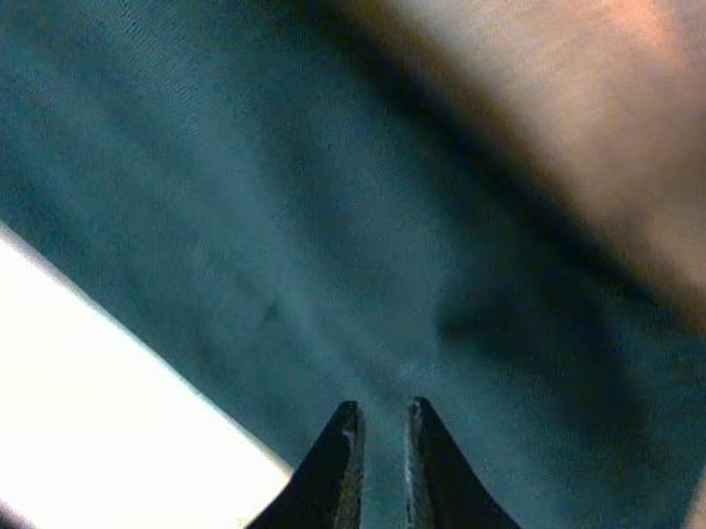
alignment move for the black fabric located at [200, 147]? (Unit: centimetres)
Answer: 5.8 left, 4.2 up
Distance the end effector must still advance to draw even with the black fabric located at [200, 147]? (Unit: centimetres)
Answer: 7.8
